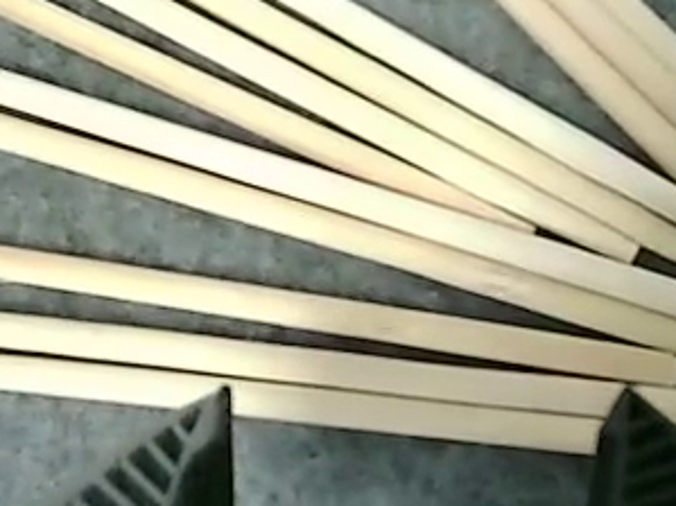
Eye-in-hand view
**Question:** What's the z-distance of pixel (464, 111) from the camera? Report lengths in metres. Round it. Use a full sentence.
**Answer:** Pixel (464, 111) is at a depth of 0.16 m.

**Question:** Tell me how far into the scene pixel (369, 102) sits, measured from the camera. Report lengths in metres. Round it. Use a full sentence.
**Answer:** The z-distance from the camera to pixel (369, 102) is 0.16 m.

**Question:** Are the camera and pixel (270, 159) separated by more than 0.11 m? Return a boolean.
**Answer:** true

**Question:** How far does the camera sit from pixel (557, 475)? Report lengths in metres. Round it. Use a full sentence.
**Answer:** Looking through the camera, pixel (557, 475) is about 0.15 m away.

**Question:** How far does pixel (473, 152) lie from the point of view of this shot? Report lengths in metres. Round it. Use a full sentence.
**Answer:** From the lens, pixel (473, 152) is about 0.16 m away.

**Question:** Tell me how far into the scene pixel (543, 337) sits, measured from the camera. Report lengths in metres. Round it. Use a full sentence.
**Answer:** In camera coordinates, pixel (543, 337) has a depth of 0.15 m.

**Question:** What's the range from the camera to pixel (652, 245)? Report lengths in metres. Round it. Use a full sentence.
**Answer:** The camera depth at pixel (652, 245) is 0.15 m.

